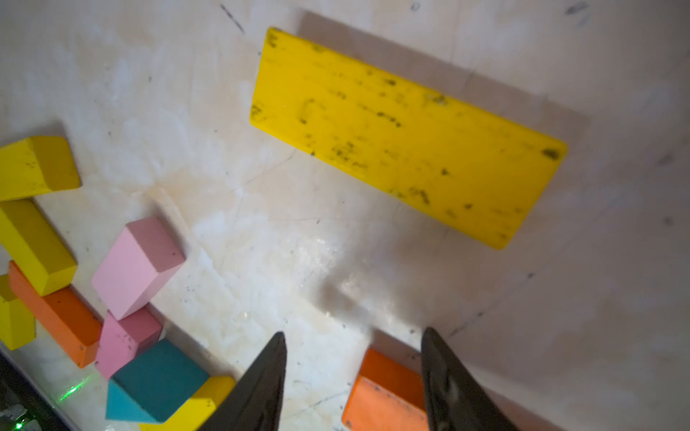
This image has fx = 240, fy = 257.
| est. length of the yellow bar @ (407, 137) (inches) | 4 |
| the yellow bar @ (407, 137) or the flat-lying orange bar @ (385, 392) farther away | flat-lying orange bar |
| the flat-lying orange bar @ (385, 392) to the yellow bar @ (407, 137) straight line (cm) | 9 |
